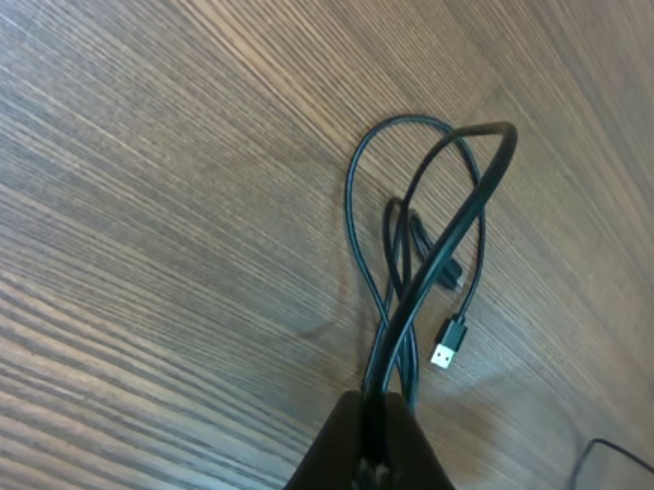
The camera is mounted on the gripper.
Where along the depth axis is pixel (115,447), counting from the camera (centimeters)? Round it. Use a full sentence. From where the picture was taken, pixel (115,447) is about 23 cm away.
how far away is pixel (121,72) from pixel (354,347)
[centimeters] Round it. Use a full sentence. distance from pixel (354,347) to pixel (121,72) is roughly 17 cm
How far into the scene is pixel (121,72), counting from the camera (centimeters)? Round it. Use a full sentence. Pixel (121,72) lies at roughly 19 cm from the camera.
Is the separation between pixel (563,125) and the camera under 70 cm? Yes.
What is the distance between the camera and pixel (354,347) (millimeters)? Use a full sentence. From the viewpoint of this photo, pixel (354,347) is 271 mm away.
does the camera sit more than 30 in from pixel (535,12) No.
